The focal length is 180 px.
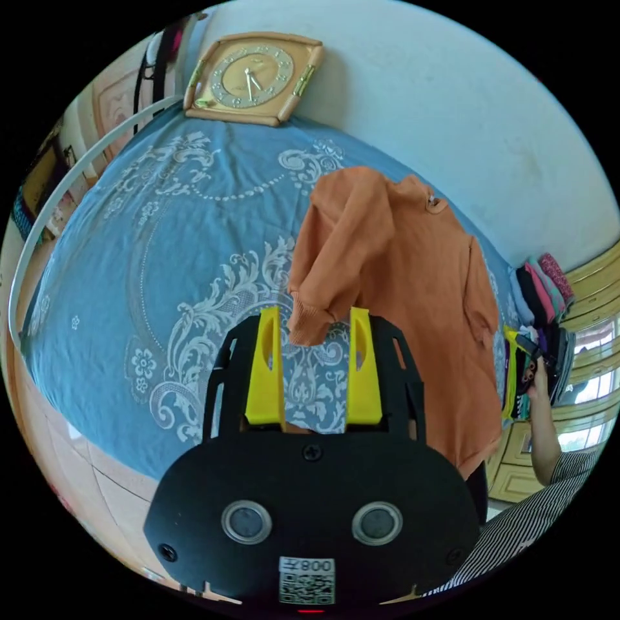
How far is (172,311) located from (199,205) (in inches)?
10.58

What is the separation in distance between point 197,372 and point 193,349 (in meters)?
0.040

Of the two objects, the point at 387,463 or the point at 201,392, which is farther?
the point at 201,392

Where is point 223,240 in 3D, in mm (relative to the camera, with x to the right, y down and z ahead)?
(-192, -163, 343)

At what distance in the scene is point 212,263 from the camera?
32.4 centimetres

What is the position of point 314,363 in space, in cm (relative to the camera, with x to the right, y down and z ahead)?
(0.1, 8.9, 33.9)

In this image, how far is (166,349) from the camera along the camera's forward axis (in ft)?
0.849

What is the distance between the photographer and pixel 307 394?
1.052ft

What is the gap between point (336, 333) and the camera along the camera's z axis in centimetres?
36.6

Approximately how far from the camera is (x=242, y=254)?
34.9 centimetres

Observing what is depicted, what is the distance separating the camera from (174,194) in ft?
1.064

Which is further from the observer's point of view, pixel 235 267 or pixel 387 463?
pixel 235 267

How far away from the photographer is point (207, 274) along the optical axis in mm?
316

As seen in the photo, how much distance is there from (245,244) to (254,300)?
0.425 ft

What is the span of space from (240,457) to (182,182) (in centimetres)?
60.7

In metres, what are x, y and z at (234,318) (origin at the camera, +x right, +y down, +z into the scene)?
(-0.145, 0.003, 0.315)

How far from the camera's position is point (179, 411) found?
0.785 feet

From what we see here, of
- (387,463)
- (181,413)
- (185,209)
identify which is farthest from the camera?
(185,209)

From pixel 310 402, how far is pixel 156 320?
329 mm

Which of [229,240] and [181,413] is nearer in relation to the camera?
[181,413]

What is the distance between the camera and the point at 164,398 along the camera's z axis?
23.5cm

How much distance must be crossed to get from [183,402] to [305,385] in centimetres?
22.5

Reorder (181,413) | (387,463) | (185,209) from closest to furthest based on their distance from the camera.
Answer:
(387,463) → (181,413) → (185,209)
